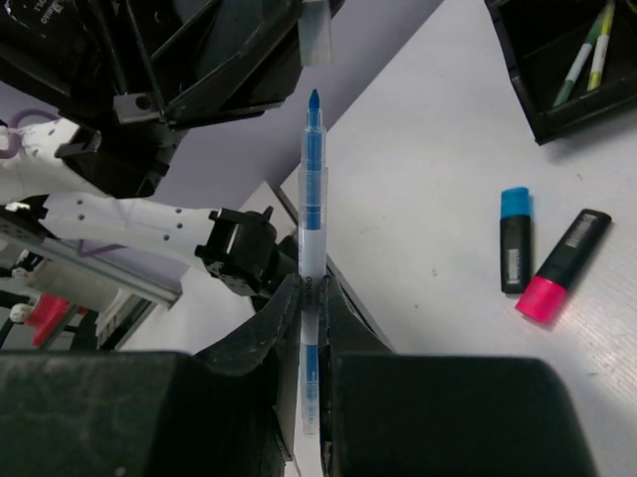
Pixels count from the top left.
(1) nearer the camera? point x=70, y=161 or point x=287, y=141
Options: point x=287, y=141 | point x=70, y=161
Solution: point x=70, y=161
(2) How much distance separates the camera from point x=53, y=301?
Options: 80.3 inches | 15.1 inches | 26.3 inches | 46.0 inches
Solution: 46.0 inches
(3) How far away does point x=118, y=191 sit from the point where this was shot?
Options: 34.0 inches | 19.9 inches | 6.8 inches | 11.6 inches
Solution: 11.6 inches
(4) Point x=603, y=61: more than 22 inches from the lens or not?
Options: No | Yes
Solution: No
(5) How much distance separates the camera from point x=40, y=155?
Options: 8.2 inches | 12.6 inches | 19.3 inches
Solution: 12.6 inches
